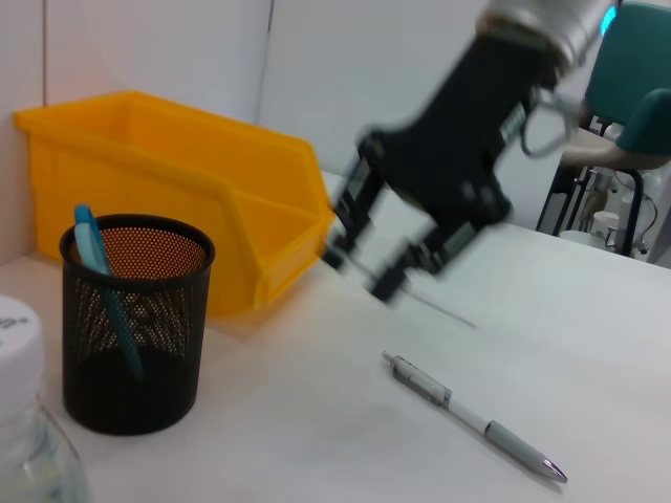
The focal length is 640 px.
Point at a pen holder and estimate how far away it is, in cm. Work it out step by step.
Location: (137, 325)
Opposite edges: (112, 433), (141, 215)
Size in the image = sqrt((141 - 112)**2 + (433 - 215)**2) = 220 px
Real size ~ 12.7 cm
Depth = focal length * real size / size in the image = 640 * 12.7 / 220 = 36.9 cm
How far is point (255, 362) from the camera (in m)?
0.45
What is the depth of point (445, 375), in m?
0.48
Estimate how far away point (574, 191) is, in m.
2.38
